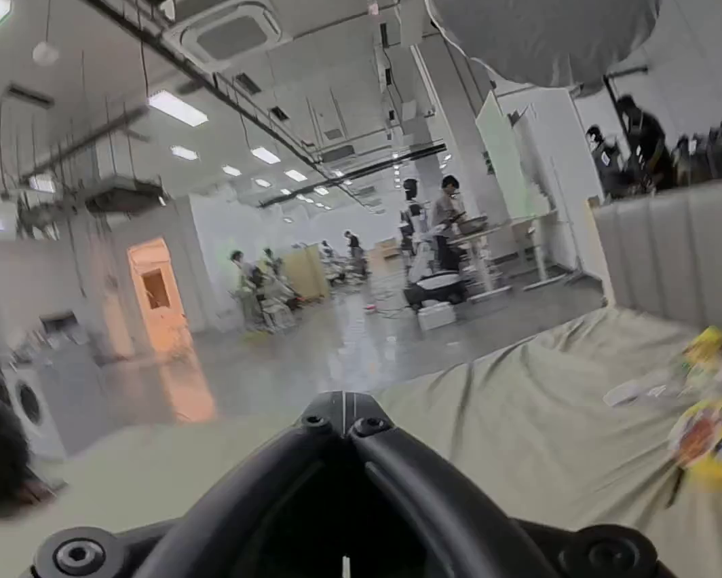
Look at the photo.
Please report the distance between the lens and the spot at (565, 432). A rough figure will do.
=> 0.63 m
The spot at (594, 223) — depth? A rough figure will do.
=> 1.07 m
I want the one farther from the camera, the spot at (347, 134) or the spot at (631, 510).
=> the spot at (347, 134)
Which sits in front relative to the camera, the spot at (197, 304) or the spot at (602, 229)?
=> the spot at (602, 229)
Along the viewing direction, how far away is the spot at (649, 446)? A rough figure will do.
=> 0.48 m
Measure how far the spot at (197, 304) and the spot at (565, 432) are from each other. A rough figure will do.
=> 7.28 m
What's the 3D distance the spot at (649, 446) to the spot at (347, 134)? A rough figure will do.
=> 7.37 m
